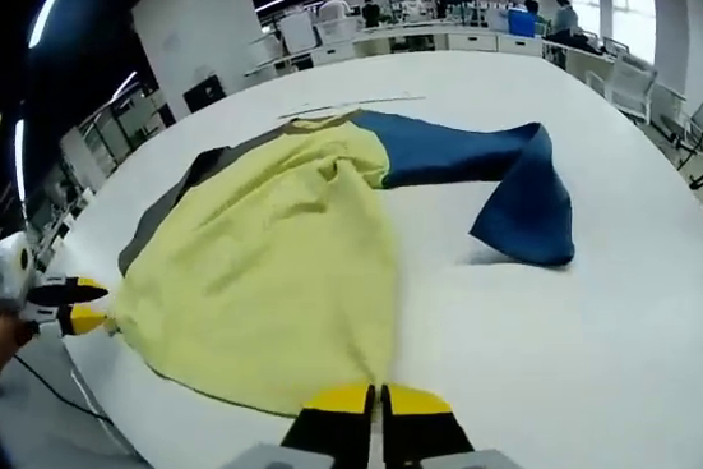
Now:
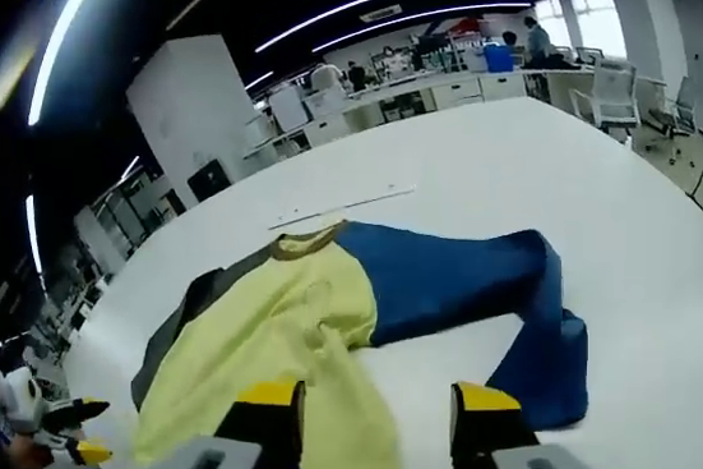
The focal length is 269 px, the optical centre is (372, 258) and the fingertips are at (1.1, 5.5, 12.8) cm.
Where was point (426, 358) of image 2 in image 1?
[430, 201]
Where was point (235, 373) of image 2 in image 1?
[240, 213]
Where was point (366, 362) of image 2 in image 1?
[378, 196]
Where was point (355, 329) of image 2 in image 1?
[368, 171]
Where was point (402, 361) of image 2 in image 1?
[409, 200]
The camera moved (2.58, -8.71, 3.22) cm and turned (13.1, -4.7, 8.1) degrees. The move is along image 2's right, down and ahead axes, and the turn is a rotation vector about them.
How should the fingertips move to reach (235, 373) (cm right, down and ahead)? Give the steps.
In image 1: (240, 213)
Lens distortion: too large to triangulate
Depth ≈ 23.8 cm
Right of the camera ≈ -14.5 cm
Down from the camera ≈ 12.1 cm
From the fingertips = (right, down, depth) - fingertips = (-14.5, 12.1, 23.8) - (1.1, 5.5, 12.8) = (-15.6, 6.6, 11.0) cm
Would closing now pinch that exact spot? no
